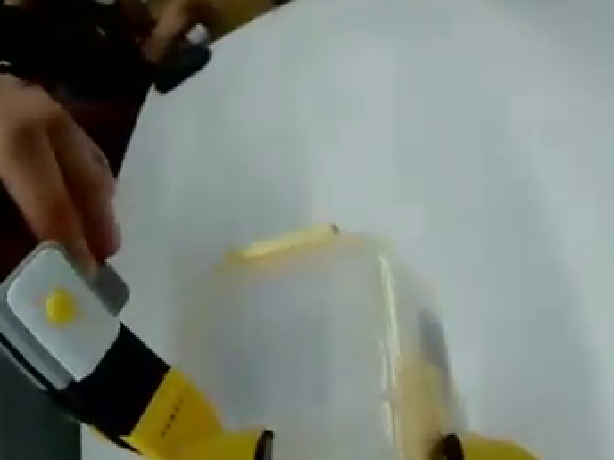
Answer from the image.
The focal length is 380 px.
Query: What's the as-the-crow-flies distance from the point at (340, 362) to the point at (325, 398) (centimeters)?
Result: 2.2 cm
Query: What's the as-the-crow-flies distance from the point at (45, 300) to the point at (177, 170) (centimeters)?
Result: 31.6 cm
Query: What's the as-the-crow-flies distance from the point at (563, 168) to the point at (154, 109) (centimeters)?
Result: 50.0 cm
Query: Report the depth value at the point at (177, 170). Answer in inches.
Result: 14.7 in
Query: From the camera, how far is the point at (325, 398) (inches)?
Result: 7.5 in
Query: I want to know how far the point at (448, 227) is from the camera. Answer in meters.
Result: 0.206 m
